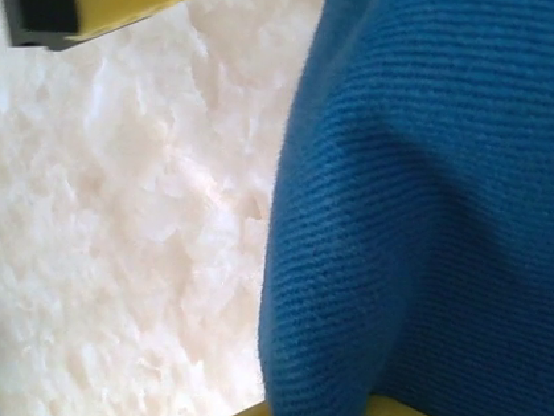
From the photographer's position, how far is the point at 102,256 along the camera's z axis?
0.970 ft

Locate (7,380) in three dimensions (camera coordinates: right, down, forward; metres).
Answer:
(-0.181, 0.117, 0.360)

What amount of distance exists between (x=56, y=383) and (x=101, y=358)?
0.05 meters

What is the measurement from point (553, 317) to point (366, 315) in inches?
1.30

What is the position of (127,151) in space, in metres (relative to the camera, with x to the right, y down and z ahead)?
(-0.077, -0.029, 0.281)

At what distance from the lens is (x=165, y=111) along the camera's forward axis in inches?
10.34

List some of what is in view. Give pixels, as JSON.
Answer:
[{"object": "blue cloth", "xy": [522, 171]}]

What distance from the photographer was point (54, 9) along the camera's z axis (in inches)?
6.29

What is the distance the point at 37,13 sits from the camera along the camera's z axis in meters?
0.16

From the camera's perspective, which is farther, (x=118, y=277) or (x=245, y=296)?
(x=118, y=277)

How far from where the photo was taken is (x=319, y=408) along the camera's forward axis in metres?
0.07

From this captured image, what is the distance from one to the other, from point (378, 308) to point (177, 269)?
202 millimetres

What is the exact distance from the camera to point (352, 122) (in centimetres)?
7.0

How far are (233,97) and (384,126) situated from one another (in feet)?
0.57

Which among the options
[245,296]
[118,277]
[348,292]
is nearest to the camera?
[348,292]

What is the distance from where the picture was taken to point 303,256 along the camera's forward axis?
6.9cm

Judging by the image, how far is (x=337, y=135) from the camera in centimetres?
7.0

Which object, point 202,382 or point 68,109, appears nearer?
point 202,382
